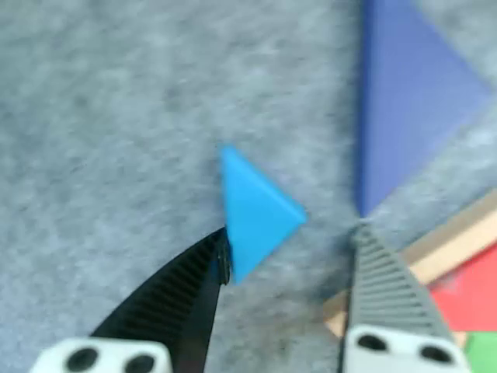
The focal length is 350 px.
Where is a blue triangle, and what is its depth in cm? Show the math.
Position in the image: (422, 92)
Edges: (362, 106), (477, 112)
Apparent size = sqrt((477 - 362)**2 + (112 - 106)**2) = 115 px
Actual size ~ 3.0 cm
Distance = focal length * actual size / apparent size = 350 * 3.0 / 115 = 9.1 cm
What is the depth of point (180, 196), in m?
0.112
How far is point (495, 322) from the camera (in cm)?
11.7
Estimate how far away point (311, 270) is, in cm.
12.3
